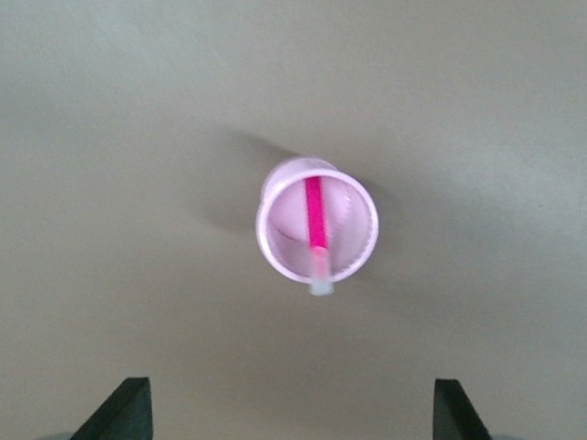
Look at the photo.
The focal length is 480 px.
What is the direct line distance between the surface at [136, 309] and the surface at [120, 318]?
a: 2.9 centimetres b: 1.8 centimetres
=> b
Depth reading at the surface at [103, 251]?
a: 45.1 centimetres b: 92.8 centimetres
=> a
distance from the surface at [103, 251] to the surface at [1, 418]?
a: 9.9 centimetres b: 2.3 centimetres c: 20.8 centimetres d: 4.8 centimetres
=> c
Estimate the true distance between the surface at [351, 387] and the surface at [208, 27].
a: 37.9 centimetres b: 54.3 centimetres c: 18.4 centimetres d: 26.4 centimetres
=> a
